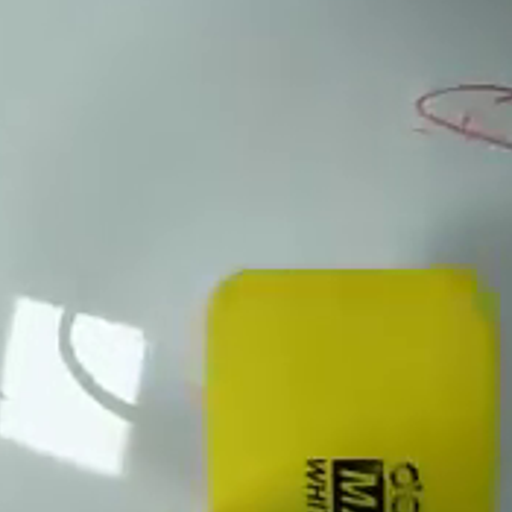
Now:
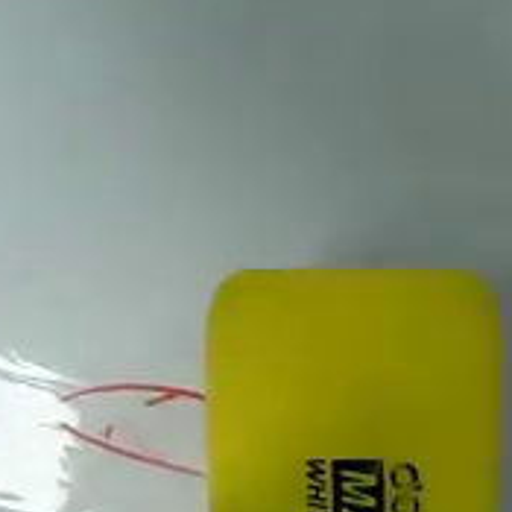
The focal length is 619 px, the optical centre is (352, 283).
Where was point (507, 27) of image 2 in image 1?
out of view
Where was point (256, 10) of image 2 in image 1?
out of view
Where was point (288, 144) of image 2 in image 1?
out of view
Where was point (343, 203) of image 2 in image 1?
out of view
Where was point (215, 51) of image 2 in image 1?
out of view
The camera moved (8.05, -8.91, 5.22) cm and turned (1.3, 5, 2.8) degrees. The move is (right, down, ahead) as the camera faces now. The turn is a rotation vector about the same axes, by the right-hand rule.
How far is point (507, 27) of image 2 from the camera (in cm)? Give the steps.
Same point in image 1: out of view, so can't triangulate
Estimated depth ≈ 15.8 cm
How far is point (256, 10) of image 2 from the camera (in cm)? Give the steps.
Same point in image 1: out of view, so can't triangulate
Estimated depth ≈ 15.5 cm
